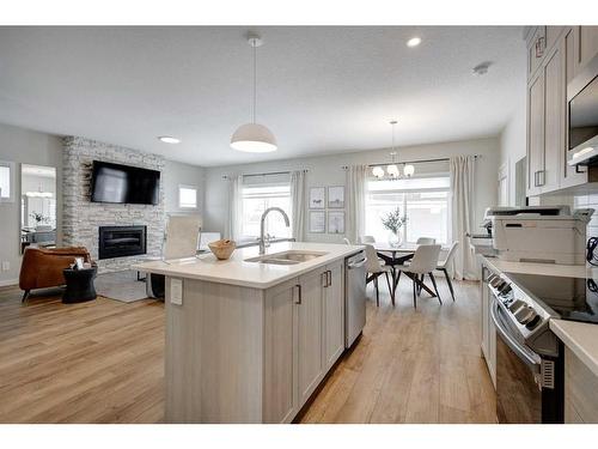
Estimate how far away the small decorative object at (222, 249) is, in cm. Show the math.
Endpoints: (208, 246), (235, 246)
Real size: about 17.9 cm
Size in the image = 235 - 208 = 27 px
Focal length: about 280 px
Depth = focal length * real size / size in the image = 280 * 17.9 / 27 = 185.6 cm
